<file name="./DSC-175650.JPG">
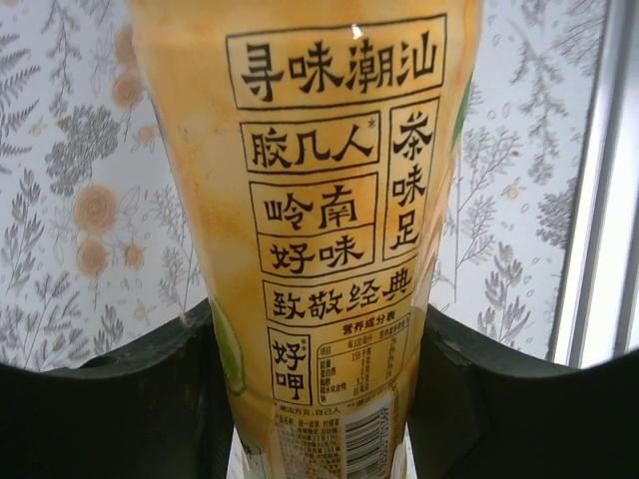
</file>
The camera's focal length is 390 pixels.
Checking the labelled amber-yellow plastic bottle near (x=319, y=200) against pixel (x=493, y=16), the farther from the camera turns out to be pixel (x=493, y=16).
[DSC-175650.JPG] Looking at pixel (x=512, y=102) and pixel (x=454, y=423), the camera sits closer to pixel (x=454, y=423).
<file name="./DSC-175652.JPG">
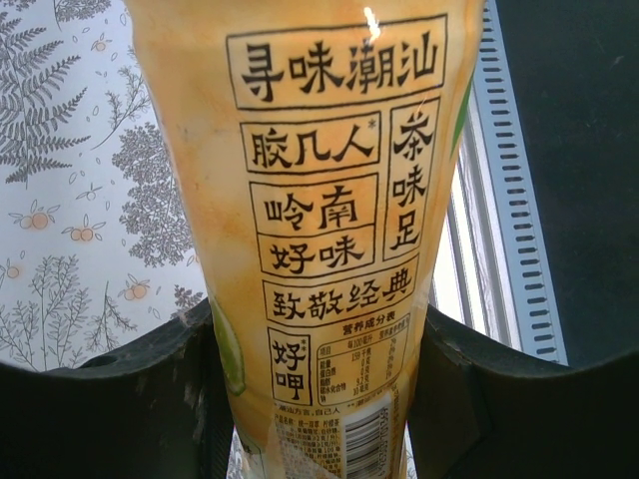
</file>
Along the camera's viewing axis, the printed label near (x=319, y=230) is 6 cm out.
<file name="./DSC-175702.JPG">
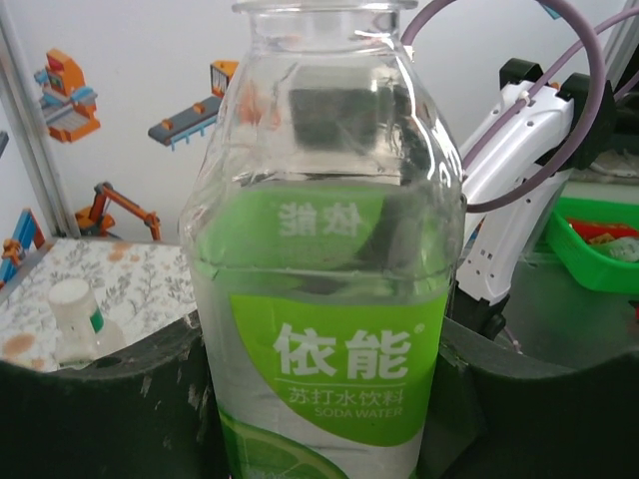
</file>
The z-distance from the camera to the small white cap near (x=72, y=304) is 39 cm.
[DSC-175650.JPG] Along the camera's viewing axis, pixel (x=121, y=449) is 6 cm out.
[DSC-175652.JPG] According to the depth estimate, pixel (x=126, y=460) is 6 cm from the camera.
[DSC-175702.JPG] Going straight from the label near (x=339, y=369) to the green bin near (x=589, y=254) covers 86 cm.
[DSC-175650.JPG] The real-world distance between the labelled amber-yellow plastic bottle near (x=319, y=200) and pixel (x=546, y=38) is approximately 33 cm.
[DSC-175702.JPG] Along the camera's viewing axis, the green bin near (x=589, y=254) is 76 cm out.
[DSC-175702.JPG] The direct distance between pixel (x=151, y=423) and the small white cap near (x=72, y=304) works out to 39 cm.
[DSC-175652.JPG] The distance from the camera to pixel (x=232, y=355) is 9 cm.
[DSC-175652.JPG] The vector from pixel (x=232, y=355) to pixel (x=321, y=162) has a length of 5 cm.
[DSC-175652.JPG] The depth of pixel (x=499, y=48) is 38 cm.
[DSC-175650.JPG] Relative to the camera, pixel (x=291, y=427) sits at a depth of 9 cm.
